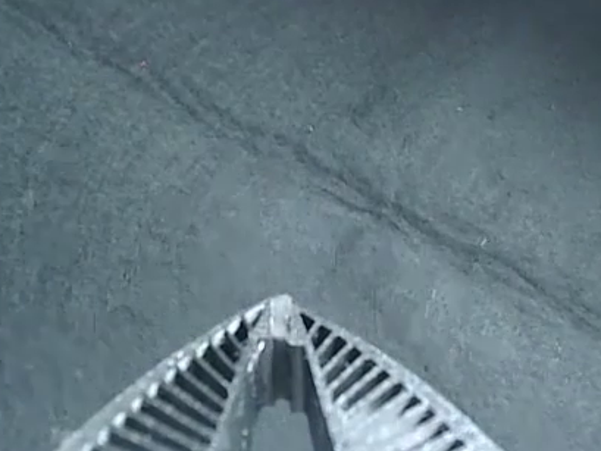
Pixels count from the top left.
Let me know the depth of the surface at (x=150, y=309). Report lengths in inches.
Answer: I'd say 8.8 in.
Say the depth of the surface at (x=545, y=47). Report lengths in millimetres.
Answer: 316 mm, roughly.
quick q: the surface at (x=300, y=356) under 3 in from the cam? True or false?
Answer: false
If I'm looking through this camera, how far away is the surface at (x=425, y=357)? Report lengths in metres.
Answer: Approximately 0.209 m.
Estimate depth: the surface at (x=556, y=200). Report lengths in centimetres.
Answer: Roughly 25.5 cm from the viewpoint.
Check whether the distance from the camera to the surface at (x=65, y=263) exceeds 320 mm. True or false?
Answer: false
